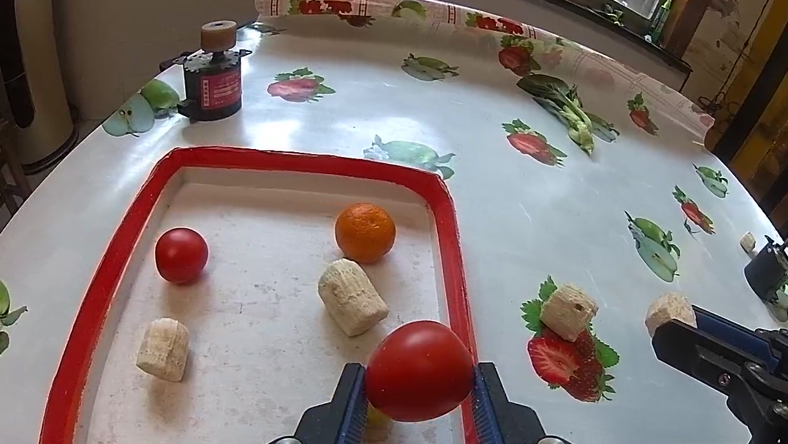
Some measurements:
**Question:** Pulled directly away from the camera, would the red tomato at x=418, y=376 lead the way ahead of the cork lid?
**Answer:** no

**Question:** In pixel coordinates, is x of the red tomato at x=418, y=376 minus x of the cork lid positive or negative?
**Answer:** positive

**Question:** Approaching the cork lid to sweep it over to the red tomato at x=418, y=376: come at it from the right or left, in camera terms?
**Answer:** left

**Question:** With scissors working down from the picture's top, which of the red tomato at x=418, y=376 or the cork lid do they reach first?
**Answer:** the cork lid

